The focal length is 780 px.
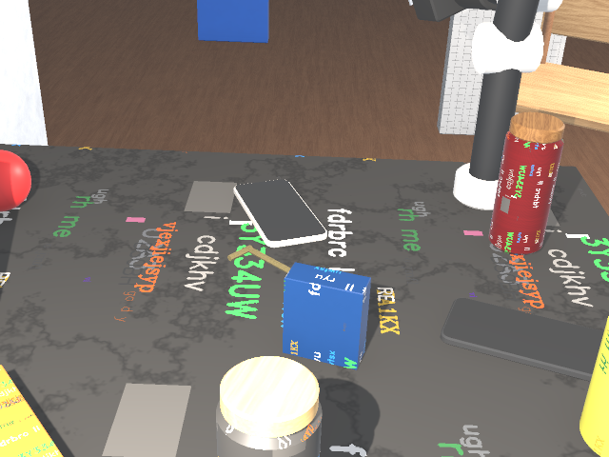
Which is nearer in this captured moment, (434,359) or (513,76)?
(434,359)

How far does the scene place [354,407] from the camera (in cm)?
65.7

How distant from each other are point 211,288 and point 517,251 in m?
0.34

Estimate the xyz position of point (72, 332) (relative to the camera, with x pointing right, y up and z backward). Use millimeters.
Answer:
(-217, -98, -733)

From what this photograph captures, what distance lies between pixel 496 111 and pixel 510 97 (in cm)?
2.3

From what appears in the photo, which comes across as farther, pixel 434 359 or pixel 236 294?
pixel 236 294

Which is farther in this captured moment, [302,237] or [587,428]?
[302,237]

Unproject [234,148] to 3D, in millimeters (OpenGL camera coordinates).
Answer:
(-261, 300, -2917)

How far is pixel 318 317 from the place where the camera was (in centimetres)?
68.4

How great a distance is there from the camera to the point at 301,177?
104.2cm

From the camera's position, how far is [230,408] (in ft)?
1.47

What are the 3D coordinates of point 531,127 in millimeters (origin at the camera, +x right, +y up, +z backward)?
(236, 105, -813)

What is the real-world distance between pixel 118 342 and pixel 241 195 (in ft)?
0.99

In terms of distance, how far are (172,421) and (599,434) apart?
0.34 metres

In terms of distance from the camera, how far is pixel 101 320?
75.1 cm

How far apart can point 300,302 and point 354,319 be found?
0.163 ft

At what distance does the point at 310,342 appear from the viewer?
700 mm

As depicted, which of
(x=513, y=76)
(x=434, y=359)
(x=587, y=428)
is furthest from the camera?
(x=513, y=76)

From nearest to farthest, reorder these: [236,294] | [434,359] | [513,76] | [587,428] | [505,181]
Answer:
[587,428] < [434,359] < [236,294] < [505,181] < [513,76]

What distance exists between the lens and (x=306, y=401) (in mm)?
454

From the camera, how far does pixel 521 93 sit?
216.3 centimetres

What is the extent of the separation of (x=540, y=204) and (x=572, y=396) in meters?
0.24

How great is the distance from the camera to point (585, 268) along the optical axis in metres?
0.86
